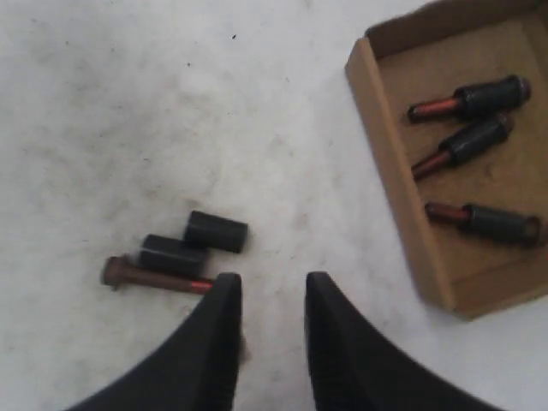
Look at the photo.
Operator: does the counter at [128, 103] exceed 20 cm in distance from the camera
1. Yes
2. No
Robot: 1
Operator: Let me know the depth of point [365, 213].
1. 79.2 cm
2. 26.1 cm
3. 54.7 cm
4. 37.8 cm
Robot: 2
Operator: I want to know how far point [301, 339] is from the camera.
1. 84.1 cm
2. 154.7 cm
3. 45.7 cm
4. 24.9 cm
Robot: 4
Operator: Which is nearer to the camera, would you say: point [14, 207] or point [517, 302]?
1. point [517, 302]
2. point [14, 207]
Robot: 1
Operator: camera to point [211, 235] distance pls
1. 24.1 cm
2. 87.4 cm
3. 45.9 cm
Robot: 1
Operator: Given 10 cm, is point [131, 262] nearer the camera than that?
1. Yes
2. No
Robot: 2
